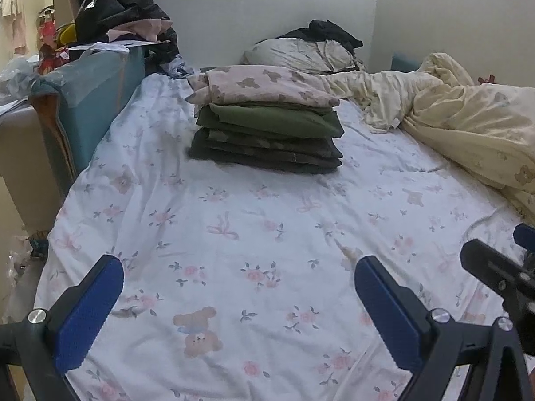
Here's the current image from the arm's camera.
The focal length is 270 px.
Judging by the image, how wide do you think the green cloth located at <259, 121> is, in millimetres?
63 millimetres
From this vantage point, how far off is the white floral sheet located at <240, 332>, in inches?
10.8 inches
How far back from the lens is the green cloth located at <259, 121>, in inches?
20.4 inches
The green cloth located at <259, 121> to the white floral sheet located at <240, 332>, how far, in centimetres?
37.6 centimetres
